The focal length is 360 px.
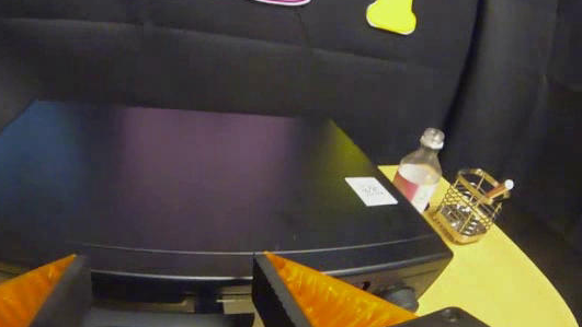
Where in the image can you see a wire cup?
(470, 206)

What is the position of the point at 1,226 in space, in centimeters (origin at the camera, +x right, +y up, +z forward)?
(-14.4, -4.5, 14.0)

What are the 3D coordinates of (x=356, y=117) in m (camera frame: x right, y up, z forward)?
(0.164, 0.121, 0.867)

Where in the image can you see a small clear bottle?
[422,167]

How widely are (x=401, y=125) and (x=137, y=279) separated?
2.949ft

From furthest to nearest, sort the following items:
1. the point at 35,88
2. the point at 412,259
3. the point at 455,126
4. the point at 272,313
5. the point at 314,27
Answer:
the point at 455,126 > the point at 314,27 > the point at 35,88 > the point at 412,259 > the point at 272,313

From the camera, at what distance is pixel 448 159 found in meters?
1.089

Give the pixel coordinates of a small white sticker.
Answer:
(372,190)

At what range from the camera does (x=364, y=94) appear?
83.9cm

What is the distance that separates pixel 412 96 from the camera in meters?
0.911

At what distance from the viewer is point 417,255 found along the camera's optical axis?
0.673ft

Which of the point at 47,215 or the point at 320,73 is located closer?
the point at 47,215

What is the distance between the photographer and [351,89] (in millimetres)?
816

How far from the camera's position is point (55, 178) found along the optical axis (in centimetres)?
19.1

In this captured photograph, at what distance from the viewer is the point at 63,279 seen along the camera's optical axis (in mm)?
106

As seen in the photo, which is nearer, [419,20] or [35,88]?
[35,88]

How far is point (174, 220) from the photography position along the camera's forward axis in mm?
190

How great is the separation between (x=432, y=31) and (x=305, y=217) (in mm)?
825

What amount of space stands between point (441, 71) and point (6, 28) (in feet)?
3.432

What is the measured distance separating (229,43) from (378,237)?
56.3 cm
